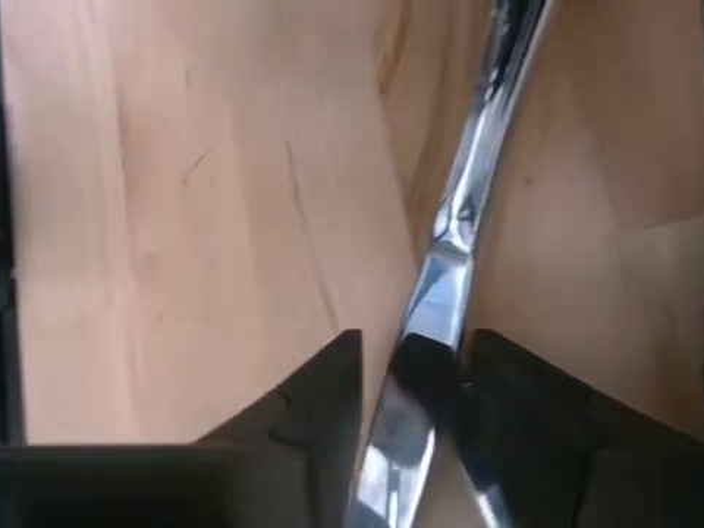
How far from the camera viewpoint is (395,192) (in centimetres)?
12.3

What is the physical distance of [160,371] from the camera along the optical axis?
5.74 inches

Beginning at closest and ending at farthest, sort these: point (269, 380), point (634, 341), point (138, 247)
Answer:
point (634, 341), point (269, 380), point (138, 247)

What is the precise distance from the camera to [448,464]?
10.7 centimetres

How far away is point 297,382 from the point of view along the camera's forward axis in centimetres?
7.6

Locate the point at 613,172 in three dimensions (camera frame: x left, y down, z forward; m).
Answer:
(-0.058, -0.020, 0.100)

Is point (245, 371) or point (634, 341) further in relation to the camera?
point (245, 371)

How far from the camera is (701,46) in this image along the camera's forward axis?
0.314 feet

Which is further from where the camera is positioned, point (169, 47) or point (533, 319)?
point (169, 47)

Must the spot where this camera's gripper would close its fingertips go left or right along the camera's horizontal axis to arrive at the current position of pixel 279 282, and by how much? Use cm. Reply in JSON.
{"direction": "left", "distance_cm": 3.8}

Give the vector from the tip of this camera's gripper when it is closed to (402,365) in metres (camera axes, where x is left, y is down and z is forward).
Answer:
(0.005, 0.005, 0.004)

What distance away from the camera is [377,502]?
0.358 feet

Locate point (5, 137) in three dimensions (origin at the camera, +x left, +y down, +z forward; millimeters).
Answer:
(132, -48, 187)

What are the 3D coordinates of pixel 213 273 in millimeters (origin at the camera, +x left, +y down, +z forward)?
(41, 3, 142)

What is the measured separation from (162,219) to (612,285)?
0.128 m

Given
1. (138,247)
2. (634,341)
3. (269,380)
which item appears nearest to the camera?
(634,341)

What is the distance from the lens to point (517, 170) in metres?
0.110

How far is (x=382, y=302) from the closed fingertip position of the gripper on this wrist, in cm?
1.8

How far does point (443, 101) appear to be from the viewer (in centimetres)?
11.9

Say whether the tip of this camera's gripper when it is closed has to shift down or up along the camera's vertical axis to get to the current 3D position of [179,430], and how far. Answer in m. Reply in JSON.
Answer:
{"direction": "down", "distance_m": 0.030}

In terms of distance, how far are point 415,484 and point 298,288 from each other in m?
0.058

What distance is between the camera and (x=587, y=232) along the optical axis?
101 mm

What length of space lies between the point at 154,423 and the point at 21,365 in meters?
0.063

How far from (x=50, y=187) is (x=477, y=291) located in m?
0.154

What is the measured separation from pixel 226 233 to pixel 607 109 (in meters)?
0.105

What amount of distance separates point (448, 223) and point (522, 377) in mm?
45

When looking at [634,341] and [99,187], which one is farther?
[99,187]
